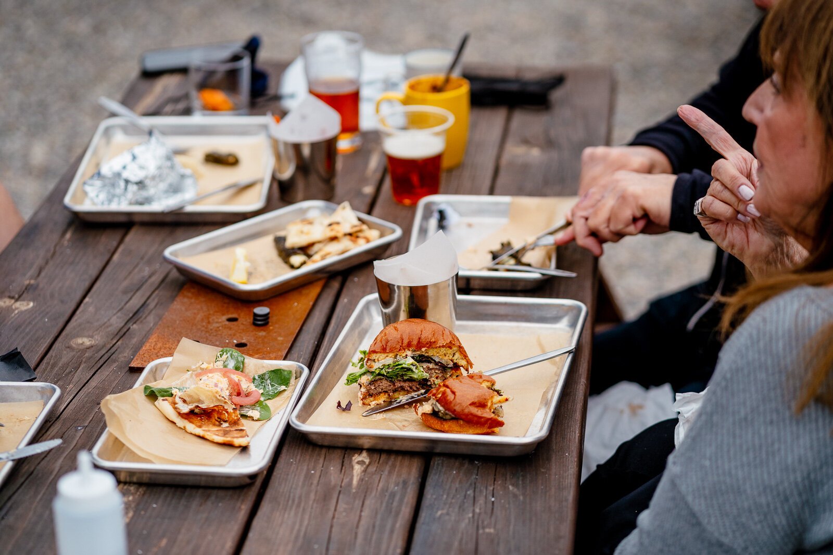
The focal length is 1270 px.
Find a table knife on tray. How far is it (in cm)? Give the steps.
Pixel: (491, 372)
Opposite edges: (362, 413), (575, 347)
Apparent span = sqrt((575 - 362)**2 + (413 - 347)**2) = 223 px
Actual span ~ 22.7 cm
Depth = focal length * actual span / apparent span = 1270 * 22.7 / 223 = 129.3 cm
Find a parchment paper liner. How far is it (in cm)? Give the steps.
Pixel: (481, 359)
Opposite edges: (306, 422), (564, 359)
Apparent span = sqrt((564 - 306)**2 + (422 - 359)**2) = 266 px
Actual span ~ 27.8 cm
Depth = focal length * actual span / apparent span = 1270 * 27.8 / 266 = 132.7 cm
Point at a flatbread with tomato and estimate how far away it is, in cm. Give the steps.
Pixel: (219, 399)
Opposite edges: (156, 407), (287, 385)
Apparent span = sqrt((287 - 156)**2 + (407 - 385)**2) = 133 px
Actual span ~ 13.3 cm
Depth = focal length * actual span / apparent span = 1270 * 13.3 / 133 = 127.0 cm
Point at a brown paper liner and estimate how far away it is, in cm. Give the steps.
Pixel: (162, 431)
Opposite edges: (112, 433), (295, 383)
Apparent span = sqrt((295 - 112)**2 + (433 - 383)**2) = 190 px
Actual span ~ 18.3 cm
Depth = focal length * actual span / apparent span = 1270 * 18.3 / 190 = 122.3 cm
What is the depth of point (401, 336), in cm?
130.6
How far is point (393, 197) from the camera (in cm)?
177.3
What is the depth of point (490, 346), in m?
1.41
